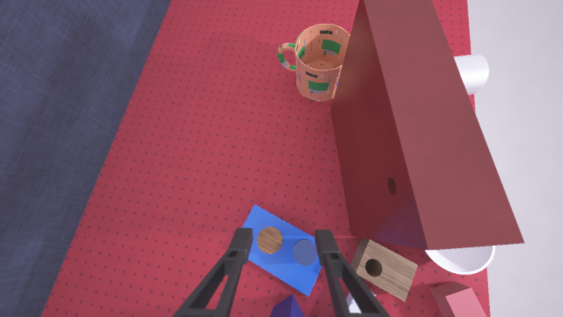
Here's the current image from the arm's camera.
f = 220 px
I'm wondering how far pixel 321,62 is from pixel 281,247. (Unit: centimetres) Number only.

32.0

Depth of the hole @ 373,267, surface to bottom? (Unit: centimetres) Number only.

3.1

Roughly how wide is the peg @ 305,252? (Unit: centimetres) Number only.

3.2

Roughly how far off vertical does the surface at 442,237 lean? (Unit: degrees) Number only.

90

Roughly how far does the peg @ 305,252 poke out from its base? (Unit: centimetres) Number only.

2.5

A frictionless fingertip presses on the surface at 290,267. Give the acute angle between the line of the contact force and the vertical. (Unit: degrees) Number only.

0

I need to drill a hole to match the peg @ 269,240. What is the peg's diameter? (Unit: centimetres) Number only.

3.5

